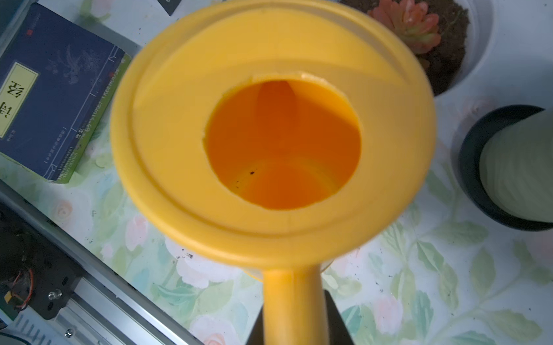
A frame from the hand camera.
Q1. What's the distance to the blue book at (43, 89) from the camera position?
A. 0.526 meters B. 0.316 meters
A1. B. 0.316 meters

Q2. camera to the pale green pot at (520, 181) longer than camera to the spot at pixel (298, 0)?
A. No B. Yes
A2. B. Yes

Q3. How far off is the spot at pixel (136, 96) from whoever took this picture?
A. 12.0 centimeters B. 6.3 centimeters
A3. B. 6.3 centimeters

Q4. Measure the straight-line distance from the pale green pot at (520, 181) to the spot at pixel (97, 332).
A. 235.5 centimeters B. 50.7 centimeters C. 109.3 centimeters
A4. B. 50.7 centimeters

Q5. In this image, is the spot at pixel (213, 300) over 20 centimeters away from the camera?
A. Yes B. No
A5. A. Yes

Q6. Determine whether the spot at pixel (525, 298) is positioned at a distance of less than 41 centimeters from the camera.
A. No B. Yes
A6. B. Yes

